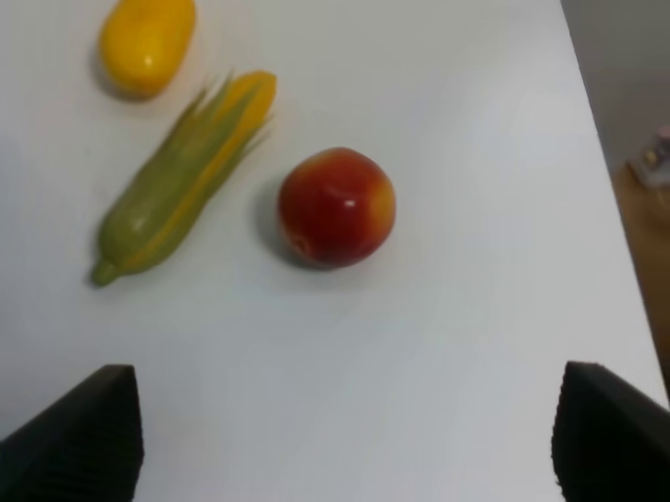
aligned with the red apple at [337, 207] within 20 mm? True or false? False.
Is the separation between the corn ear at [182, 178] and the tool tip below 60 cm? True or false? True.
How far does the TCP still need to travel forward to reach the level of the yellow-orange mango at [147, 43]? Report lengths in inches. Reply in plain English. The approach-axis offset between the TCP and the yellow-orange mango at [147, 43] is 15.2 in.
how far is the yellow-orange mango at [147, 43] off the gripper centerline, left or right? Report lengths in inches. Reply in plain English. The horizontal offset in the image from the tool tip to the yellow-orange mango at [147, 43] is 5.0 in to the left.
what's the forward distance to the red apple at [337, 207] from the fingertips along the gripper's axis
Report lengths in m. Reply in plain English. Looking down the gripper's axis, the fingertips are behind the red apple at [337, 207] by 0.271 m.
